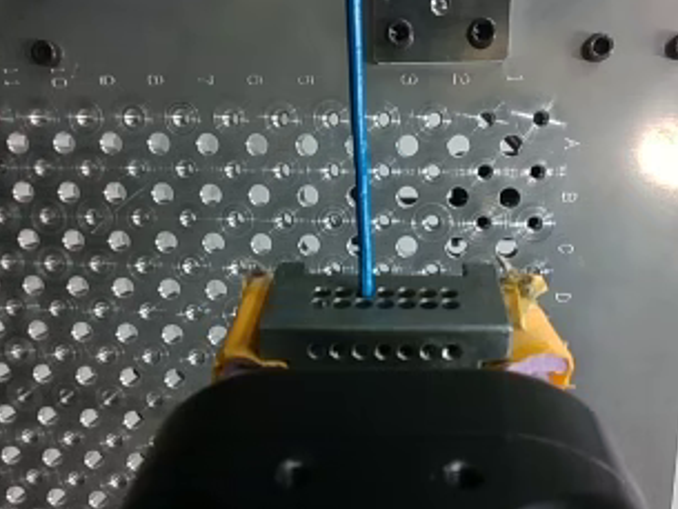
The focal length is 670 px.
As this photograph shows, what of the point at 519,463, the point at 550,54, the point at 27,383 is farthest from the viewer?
the point at 27,383

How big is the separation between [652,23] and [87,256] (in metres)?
0.25

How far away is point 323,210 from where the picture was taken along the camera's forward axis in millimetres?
276

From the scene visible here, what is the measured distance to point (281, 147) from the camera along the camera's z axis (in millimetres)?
273

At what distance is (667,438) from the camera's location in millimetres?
285

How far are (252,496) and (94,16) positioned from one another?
0.826ft

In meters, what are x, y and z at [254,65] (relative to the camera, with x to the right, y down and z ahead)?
(-0.033, -0.074, 0.268)

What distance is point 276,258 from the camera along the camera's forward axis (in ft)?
0.93

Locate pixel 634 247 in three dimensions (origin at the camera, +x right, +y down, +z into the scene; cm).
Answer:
(12.3, -0.3, 27.2)

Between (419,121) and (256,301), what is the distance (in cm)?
15.9

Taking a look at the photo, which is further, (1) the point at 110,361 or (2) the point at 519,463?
(1) the point at 110,361

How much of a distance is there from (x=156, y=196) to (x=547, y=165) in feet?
0.53

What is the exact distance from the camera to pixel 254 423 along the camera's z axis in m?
0.08

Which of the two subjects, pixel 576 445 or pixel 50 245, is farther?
pixel 50 245

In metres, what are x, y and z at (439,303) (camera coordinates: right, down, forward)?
(0.017, 0.008, 0.115)

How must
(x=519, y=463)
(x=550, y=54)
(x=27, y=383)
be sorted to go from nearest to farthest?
(x=519, y=463) < (x=550, y=54) < (x=27, y=383)

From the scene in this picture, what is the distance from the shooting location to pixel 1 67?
0.934ft

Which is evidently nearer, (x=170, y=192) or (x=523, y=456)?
(x=523, y=456)

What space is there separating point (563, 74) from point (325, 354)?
0.632ft

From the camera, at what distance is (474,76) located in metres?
0.26

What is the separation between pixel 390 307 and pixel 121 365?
0.22 meters

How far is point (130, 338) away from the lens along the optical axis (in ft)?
0.99

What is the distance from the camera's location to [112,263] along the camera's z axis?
0.967 ft
